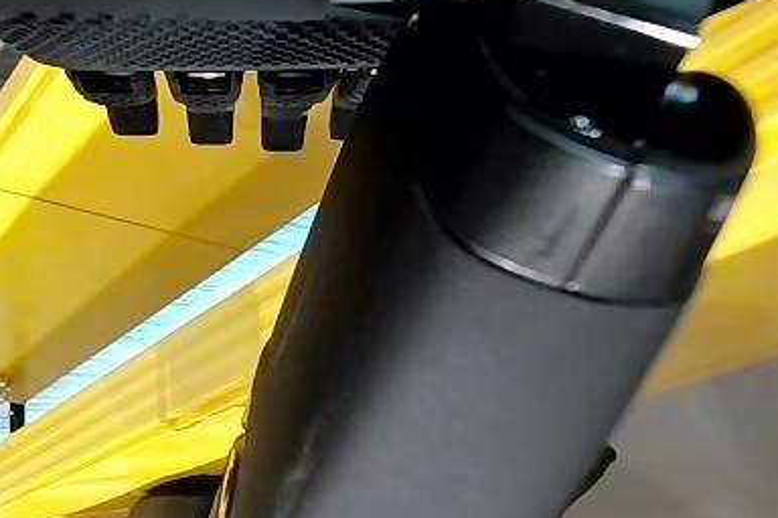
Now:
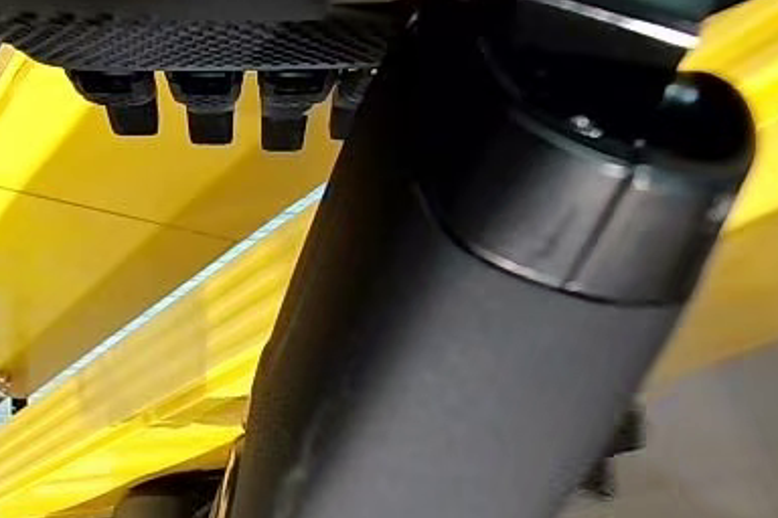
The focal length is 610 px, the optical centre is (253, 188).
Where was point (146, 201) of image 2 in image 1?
[156, 210]
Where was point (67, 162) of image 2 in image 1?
[81, 170]
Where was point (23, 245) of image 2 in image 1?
[32, 251]
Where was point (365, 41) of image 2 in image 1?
on the gripper
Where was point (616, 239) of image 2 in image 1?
on the gripper
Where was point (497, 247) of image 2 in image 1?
on the gripper
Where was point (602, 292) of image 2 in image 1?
on the gripper
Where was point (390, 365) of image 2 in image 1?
on the gripper
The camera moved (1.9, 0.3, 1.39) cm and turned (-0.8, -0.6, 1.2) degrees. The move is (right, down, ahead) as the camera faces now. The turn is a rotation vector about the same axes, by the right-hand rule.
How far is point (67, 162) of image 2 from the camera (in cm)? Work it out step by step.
In image 1: (81, 170)
Lens distortion: small
Without the rotation = (81, 170) rotated by (0.8, 0.6, -1.2) degrees = (87, 165)
Disparity in x = 87 - 67 = 20 px
Pixels from centre = 87 - 253 = -166 px
Depth = (focal length * move right - pixels from centre * move ahead) / disparity = (610 * 1.9 - (-166) * 1.39) / 20 = (1159 - (-230.74)) / 20 = 1389.74 / 20 = 69.5 cm
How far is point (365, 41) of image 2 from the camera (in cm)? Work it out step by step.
In image 1: it moves with the camera, so can't triangulate
Estimated depth ~ 8.3 cm
